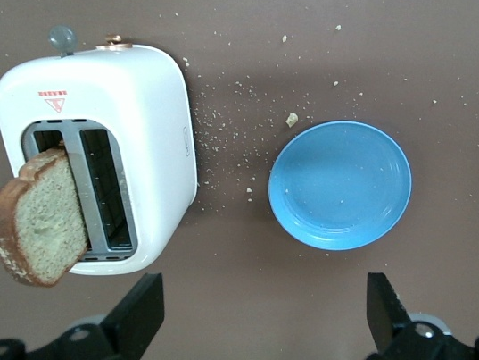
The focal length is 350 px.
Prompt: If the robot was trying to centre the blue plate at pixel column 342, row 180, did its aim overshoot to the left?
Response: Yes.

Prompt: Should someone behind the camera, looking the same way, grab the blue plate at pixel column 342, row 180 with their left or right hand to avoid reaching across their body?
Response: Right.

